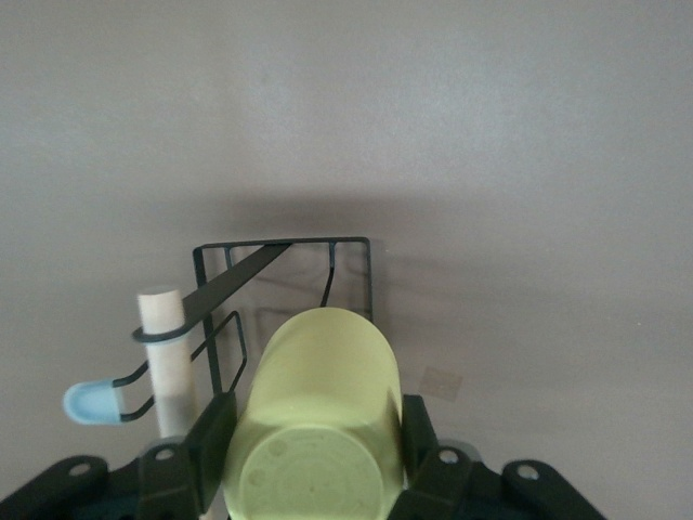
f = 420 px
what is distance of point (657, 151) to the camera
27.4 cm
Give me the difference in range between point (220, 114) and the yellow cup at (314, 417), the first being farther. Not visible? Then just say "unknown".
17.7 cm
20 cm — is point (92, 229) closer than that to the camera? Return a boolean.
False
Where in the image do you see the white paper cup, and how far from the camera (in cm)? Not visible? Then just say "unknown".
unknown
